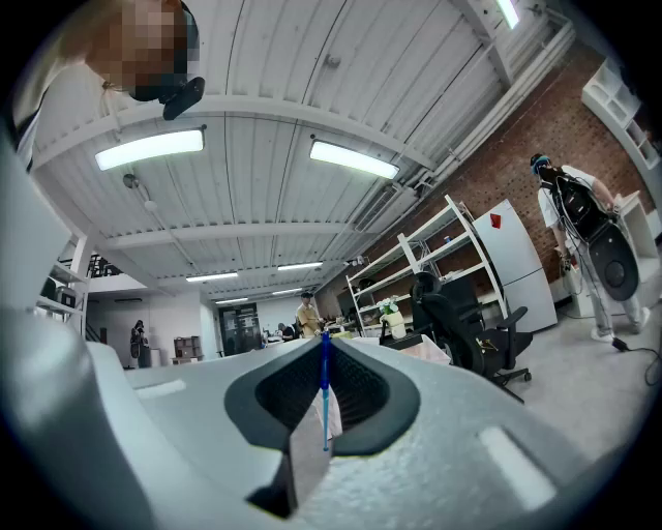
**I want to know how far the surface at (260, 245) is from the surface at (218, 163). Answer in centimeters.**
Measured in 3D, the distance from the surface at (260, 245) to the surface at (218, 163) is 203cm.

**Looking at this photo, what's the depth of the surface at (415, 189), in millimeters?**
The surface at (415, 189) lies at roughly 2358mm from the camera.

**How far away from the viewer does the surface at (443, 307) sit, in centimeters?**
From the viewpoint of this photo, the surface at (443, 307) is 76cm away.

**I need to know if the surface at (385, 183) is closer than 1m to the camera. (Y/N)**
N

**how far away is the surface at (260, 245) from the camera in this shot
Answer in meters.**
In this image, the depth of the surface at (260, 245) is roughly 3.27m.

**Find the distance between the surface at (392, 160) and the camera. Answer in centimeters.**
The distance from the camera to the surface at (392, 160) is 204cm.

